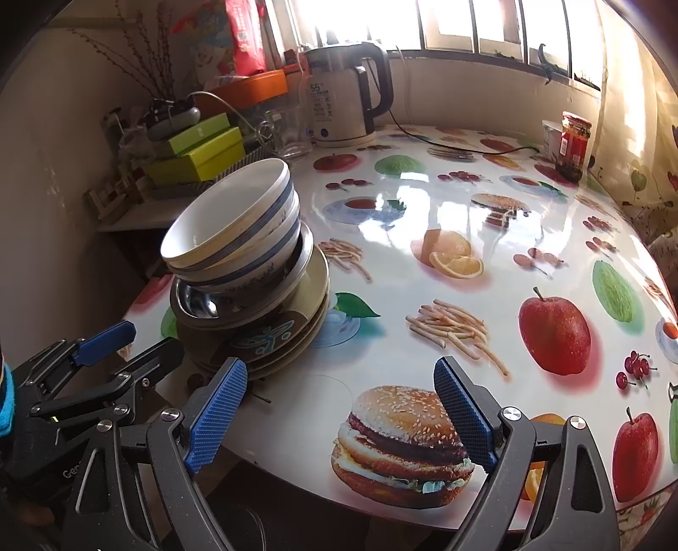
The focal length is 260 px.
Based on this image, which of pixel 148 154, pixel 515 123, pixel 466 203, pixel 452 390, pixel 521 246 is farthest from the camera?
pixel 148 154

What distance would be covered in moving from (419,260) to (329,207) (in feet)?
0.505

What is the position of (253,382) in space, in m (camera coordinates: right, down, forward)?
(-0.068, 0.075, 0.191)

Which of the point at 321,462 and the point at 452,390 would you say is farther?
the point at 321,462

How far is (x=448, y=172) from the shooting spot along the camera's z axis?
364mm

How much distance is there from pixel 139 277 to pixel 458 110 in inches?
51.14

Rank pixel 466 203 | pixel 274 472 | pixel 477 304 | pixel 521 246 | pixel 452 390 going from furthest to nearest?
pixel 466 203 > pixel 521 246 > pixel 477 304 > pixel 274 472 > pixel 452 390

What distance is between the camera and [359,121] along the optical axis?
0.478 metres

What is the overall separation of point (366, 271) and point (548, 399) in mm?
200

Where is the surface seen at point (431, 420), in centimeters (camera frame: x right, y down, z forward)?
(6.1, 8.8, 14.9)

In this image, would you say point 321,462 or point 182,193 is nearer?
point 321,462

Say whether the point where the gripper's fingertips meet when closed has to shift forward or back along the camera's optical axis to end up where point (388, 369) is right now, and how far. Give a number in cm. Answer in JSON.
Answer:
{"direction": "forward", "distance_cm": 5.1}

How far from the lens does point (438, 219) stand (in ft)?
0.937

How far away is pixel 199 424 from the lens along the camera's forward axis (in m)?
0.067

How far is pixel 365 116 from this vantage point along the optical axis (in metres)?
0.474

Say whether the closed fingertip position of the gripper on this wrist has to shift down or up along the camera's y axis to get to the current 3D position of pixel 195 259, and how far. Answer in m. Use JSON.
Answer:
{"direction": "up", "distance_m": 0.053}

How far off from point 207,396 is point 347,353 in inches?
5.01

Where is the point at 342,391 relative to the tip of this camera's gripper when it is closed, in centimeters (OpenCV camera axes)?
(0.2, 3.7, 4.6)

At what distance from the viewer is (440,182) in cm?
34.6

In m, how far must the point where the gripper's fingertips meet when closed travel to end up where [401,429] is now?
0.072

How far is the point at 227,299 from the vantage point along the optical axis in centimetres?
19.3

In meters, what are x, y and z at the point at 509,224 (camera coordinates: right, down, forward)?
(0.209, -0.079, 0.264)

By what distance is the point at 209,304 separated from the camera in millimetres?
201

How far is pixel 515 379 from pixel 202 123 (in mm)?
669

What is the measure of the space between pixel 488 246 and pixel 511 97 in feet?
1.852

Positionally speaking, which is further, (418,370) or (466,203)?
(466,203)

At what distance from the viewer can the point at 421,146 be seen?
1.502ft
